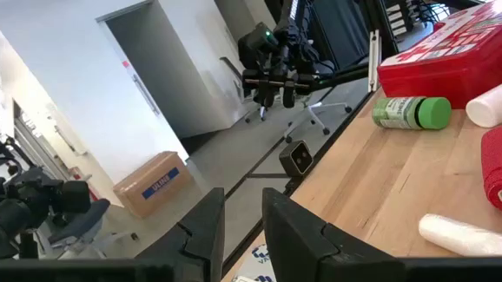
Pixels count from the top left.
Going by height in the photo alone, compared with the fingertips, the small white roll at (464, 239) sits lower.
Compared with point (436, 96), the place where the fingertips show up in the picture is lower.
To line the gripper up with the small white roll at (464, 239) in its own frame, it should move 19 centimeters right and 9 centimeters down.
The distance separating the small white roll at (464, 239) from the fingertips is 23 centimeters.
